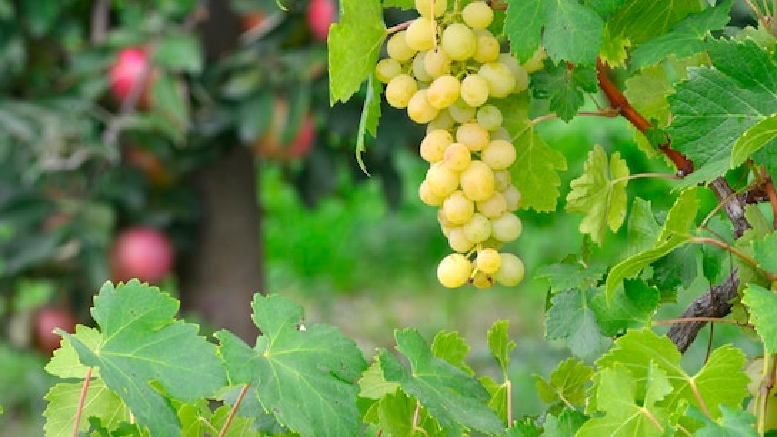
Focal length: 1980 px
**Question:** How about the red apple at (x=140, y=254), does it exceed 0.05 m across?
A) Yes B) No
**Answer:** A)

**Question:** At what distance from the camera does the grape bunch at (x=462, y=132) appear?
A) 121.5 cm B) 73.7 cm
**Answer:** A)

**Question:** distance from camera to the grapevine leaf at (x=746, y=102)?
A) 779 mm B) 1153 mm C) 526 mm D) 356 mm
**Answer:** B)

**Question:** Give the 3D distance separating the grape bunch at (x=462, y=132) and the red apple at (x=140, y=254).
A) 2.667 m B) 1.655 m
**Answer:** B)

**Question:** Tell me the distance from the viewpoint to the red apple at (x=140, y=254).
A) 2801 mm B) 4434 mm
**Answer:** A)

